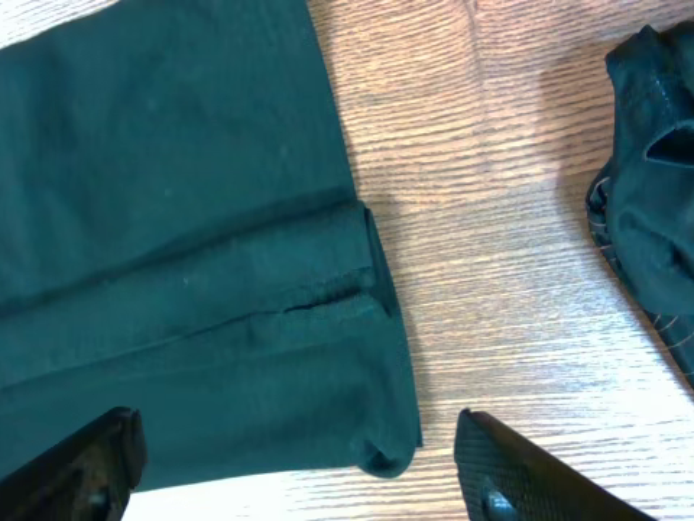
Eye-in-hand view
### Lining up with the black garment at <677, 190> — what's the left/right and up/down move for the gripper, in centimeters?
13.4 cm right, then 2.5 cm up.

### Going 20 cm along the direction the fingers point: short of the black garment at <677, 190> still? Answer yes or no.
No.

